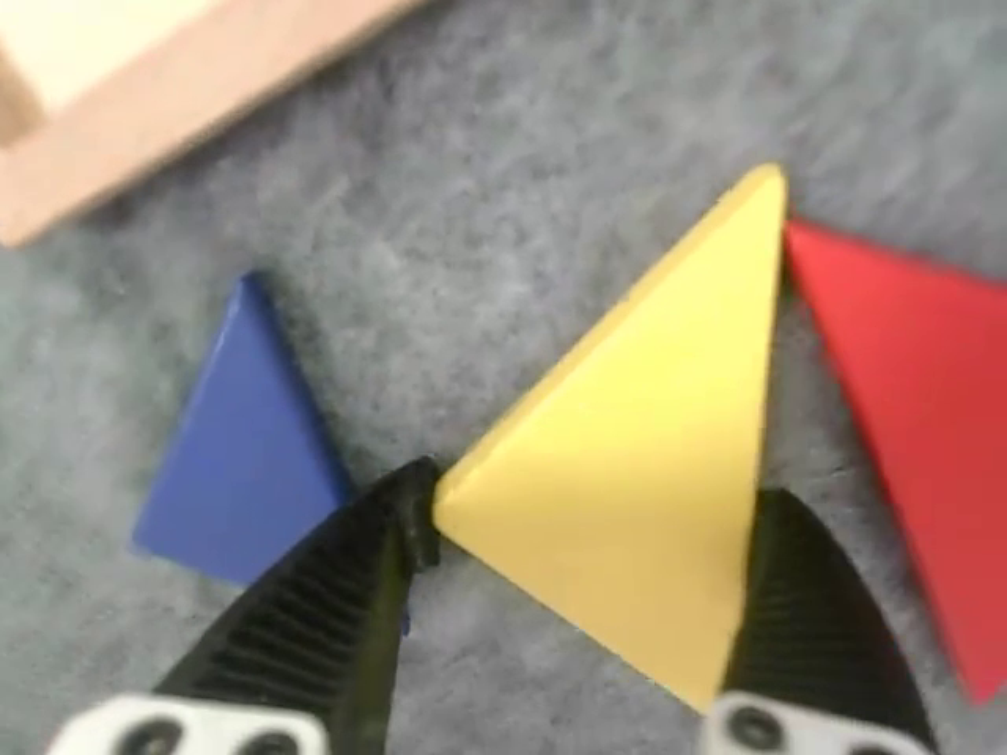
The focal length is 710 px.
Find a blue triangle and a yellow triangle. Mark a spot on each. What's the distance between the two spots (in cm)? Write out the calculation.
Blue triangle: pixel (238, 456), depth: about 11.4 cm
Yellow triangle: pixel (645, 489), depth: about 11.3 cm
Difference across the image: about 6.5 cm
Depth difference = 11.4 - 11.3 = 0.1 cm
Straight-line distance = sqrt(difference across the image^2 + depth difference^2) = sqrt(6.5^2 + 0.1^2) = 6.5 cm
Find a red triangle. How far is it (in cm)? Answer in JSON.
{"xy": [921, 394], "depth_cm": 10.5}
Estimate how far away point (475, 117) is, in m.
0.10
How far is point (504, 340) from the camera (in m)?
0.11
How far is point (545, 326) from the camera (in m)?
0.11
